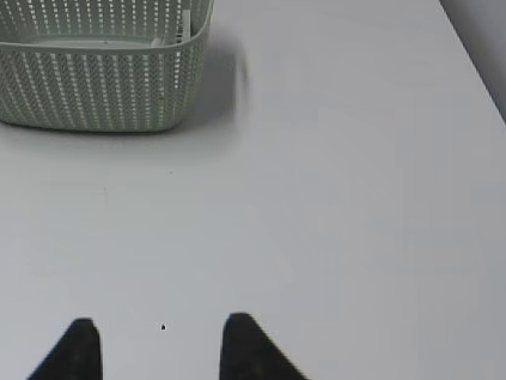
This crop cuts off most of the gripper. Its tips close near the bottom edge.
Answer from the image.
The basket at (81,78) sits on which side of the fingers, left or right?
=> left
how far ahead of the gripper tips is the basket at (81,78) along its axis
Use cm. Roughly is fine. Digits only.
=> 33
